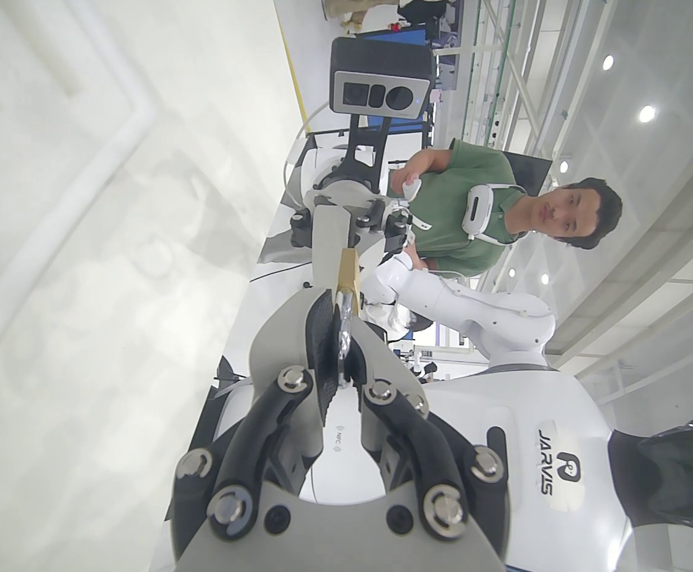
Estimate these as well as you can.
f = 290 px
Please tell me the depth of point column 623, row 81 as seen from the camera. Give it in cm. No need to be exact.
324 cm
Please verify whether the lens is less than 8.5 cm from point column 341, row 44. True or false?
false
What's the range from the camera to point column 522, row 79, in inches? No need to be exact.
172 in
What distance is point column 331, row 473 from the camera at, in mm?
420 mm
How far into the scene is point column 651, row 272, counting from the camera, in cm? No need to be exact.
306 cm
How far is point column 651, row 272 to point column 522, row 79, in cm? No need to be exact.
324 cm
